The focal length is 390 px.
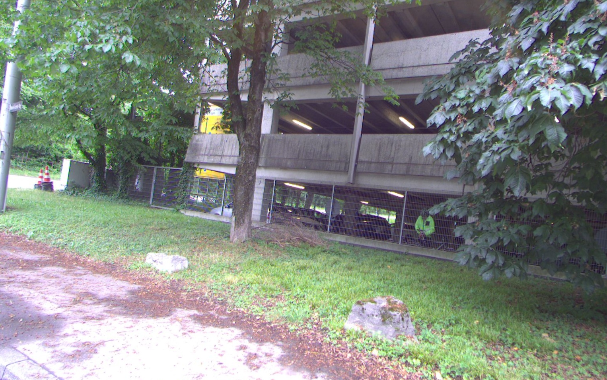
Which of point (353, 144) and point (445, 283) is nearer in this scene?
point (445, 283)

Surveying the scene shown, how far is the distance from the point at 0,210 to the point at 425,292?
10748mm

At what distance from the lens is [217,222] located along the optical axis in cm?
1452

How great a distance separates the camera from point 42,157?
39114 millimetres

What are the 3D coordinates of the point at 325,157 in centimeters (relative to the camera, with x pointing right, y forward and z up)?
(76, 1319, 105)

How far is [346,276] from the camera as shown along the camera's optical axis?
6.36m

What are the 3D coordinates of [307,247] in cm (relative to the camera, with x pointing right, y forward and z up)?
(10, 902, -129)

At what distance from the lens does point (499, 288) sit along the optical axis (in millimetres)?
6502

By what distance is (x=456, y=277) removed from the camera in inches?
291

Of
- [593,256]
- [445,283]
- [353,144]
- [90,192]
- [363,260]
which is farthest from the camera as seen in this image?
[90,192]

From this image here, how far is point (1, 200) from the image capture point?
10499 millimetres

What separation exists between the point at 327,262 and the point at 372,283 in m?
1.66

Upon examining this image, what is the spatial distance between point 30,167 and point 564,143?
44.9 m

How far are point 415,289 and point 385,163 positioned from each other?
6252mm

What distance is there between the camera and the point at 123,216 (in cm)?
1274

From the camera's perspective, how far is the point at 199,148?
16918 millimetres

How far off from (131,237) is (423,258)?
7.35 metres

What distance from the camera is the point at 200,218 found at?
1602cm

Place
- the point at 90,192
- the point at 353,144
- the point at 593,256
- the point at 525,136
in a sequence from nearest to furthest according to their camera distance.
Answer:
the point at 525,136 → the point at 593,256 → the point at 353,144 → the point at 90,192

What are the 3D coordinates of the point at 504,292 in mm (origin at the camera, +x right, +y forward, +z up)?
(3359, 6306, -1644)

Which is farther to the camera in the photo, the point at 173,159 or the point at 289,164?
the point at 173,159

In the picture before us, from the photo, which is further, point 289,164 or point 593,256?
point 289,164

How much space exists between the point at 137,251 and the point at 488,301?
6.23 metres
